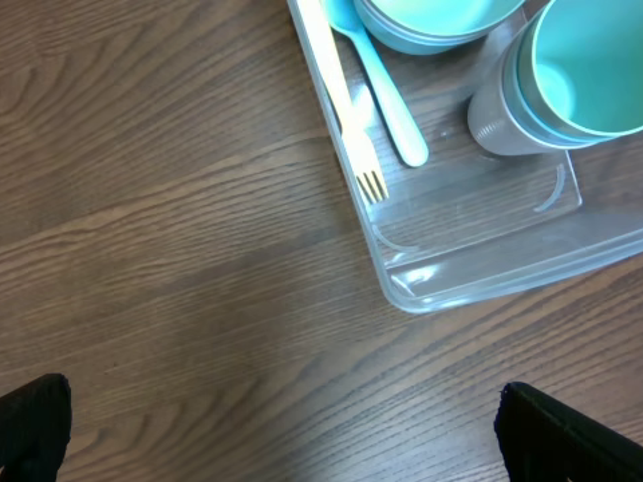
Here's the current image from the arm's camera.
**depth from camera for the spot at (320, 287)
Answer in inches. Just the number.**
13.0

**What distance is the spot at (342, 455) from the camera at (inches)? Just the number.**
13.2

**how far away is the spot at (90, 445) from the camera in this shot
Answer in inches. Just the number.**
12.9

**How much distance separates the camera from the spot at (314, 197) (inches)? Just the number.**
12.9

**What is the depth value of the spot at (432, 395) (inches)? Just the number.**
13.2

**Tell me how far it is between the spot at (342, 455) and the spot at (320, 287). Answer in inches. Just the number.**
5.2

